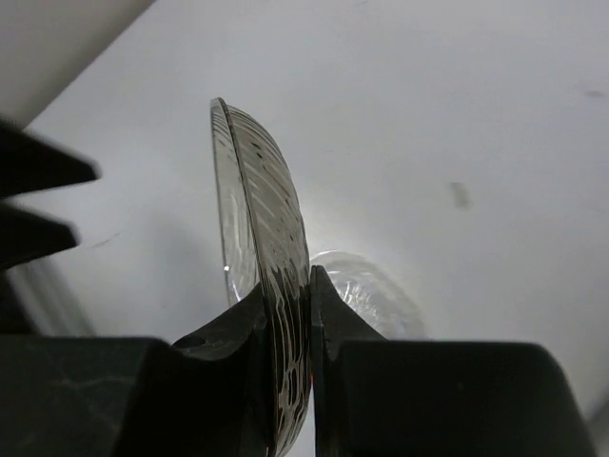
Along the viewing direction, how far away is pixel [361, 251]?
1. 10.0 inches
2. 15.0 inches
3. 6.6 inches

2

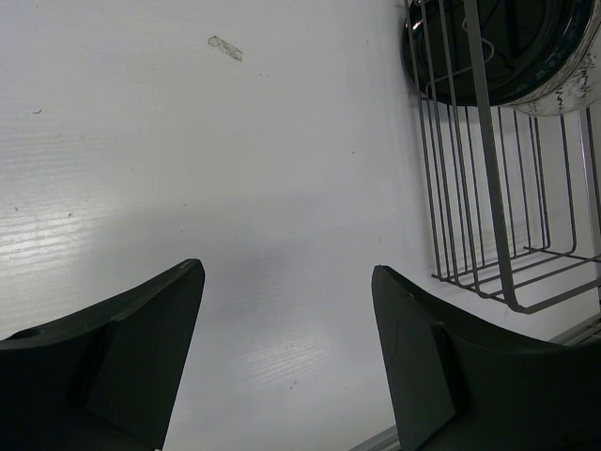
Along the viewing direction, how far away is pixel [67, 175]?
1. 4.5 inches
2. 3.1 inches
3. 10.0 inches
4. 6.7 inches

3

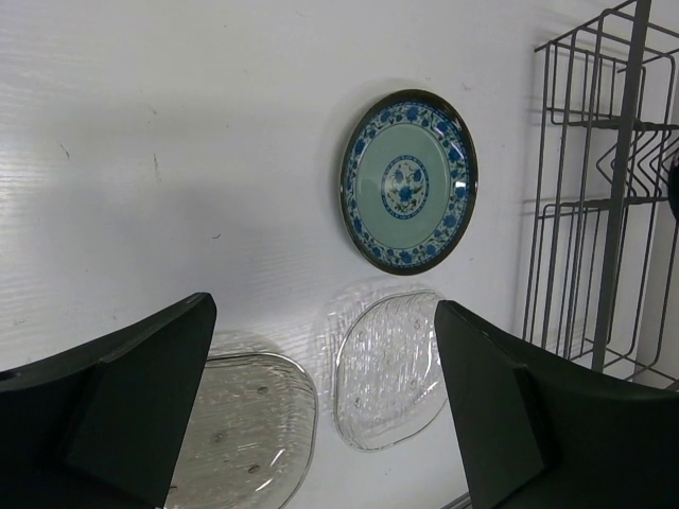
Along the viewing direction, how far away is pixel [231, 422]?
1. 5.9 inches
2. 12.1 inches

2

